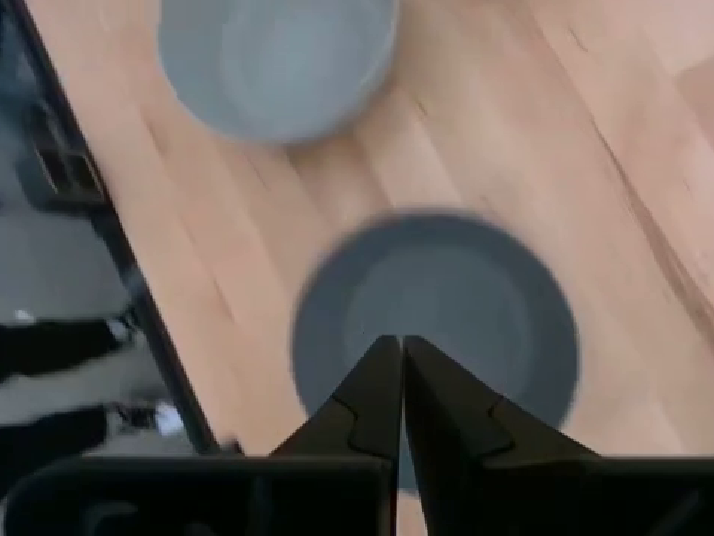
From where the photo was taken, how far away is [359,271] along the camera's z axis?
0.31 m

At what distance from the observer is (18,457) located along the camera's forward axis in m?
0.93

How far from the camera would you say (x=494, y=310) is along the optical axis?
0.969 feet

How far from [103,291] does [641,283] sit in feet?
4.75

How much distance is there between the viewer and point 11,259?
1507 mm

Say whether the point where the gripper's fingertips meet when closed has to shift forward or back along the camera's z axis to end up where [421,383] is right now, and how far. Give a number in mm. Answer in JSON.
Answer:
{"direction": "back", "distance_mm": 26}

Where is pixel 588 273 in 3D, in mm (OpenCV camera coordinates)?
(136, 3, 283)

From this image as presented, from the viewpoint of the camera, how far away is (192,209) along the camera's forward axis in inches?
14.39

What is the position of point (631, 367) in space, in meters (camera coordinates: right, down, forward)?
(0.158, 0.057, 0.275)

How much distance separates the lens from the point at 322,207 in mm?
333

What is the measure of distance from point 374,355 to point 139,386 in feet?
4.75

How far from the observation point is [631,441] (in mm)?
274

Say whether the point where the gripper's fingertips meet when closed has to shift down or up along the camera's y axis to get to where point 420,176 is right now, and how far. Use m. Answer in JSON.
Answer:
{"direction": "up", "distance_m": 0.078}

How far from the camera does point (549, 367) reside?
276mm

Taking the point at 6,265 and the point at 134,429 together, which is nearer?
the point at 134,429

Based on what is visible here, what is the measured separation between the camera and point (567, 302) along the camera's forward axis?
274 mm

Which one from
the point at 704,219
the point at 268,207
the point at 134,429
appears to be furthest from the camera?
the point at 134,429

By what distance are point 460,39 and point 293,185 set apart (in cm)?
14.5

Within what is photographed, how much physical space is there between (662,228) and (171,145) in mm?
340

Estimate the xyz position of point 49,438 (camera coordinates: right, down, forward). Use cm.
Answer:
(-66.2, 36.7, 103.8)

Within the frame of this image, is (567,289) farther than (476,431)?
Yes

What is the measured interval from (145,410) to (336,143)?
121.1 cm

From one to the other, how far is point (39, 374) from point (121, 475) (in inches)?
49.78

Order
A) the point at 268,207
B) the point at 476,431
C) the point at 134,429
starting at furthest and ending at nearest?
the point at 134,429 → the point at 268,207 → the point at 476,431

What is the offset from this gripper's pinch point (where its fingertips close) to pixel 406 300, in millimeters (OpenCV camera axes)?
(20, 1, 202)

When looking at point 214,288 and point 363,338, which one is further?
point 214,288

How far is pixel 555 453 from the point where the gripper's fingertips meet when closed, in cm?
5.2
